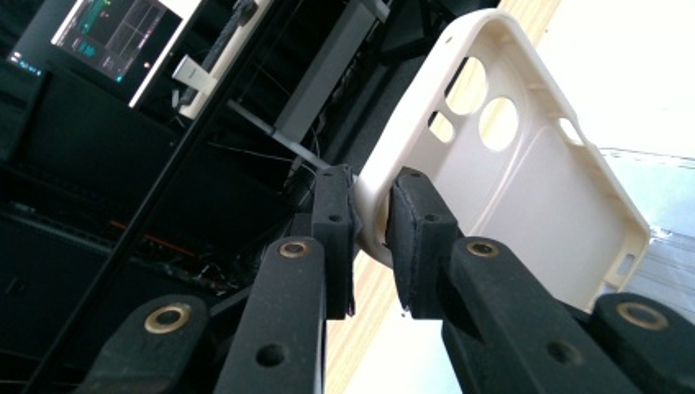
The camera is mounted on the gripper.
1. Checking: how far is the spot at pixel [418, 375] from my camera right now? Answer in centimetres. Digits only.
24.8
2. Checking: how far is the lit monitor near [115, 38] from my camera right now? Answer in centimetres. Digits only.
117.0
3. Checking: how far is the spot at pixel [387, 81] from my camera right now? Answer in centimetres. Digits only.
176.9
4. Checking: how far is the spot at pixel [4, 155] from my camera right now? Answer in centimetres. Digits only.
120.8
